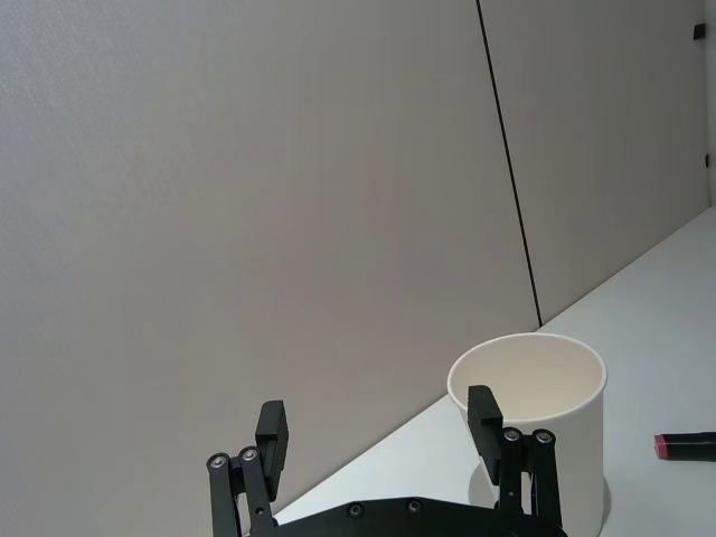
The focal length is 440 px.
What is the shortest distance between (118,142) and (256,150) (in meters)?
0.09

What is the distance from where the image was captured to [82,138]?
267 millimetres

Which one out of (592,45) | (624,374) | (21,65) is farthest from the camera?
(592,45)

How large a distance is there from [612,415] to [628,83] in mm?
412

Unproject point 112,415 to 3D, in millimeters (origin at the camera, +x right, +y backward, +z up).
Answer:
(-166, -292, -103)

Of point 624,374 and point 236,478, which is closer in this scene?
point 236,478

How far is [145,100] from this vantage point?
0.28 metres

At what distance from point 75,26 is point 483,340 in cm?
42.9

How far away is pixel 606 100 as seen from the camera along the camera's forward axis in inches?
20.72

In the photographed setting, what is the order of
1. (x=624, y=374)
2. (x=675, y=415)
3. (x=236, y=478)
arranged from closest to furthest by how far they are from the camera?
(x=236, y=478), (x=675, y=415), (x=624, y=374)

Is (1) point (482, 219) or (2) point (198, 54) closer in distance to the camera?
(2) point (198, 54)

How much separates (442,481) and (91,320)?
28.3 centimetres

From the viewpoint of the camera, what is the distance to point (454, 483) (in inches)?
13.54

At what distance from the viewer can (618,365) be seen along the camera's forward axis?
415 mm

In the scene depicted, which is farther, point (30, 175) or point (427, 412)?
point (427, 412)

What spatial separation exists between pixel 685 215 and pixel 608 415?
0.45 meters

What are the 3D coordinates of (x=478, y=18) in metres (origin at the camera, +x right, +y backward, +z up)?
(0.112, -0.414, 0.231)

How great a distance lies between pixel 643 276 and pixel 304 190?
18.07 inches

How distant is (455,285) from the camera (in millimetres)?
438

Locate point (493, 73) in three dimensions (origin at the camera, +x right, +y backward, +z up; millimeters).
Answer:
(132, -433, 187)

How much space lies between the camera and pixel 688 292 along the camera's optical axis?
491mm

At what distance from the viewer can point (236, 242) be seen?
0.32 meters

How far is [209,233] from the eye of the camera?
31.2 cm
